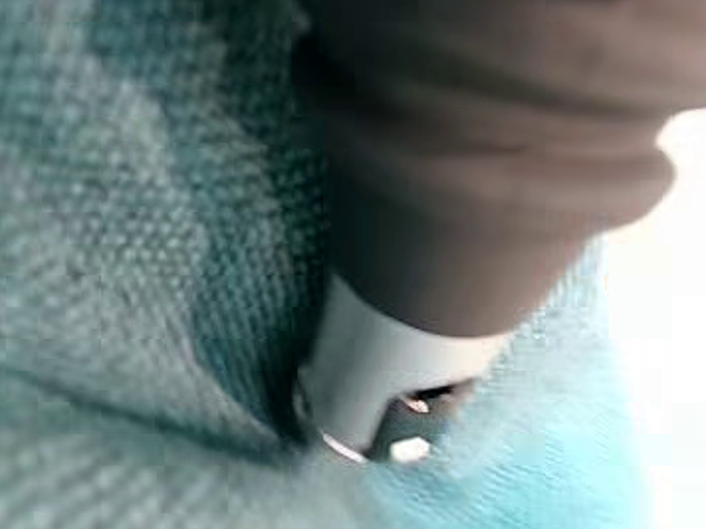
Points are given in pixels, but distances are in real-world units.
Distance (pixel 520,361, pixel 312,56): 7.3 centimetres
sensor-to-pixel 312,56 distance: 7.2 centimetres
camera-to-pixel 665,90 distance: 6.4 centimetres
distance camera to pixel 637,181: 7.2 centimetres
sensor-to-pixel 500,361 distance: 11.2 centimetres
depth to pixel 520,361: 11.7 centimetres
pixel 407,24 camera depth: 6.2 centimetres
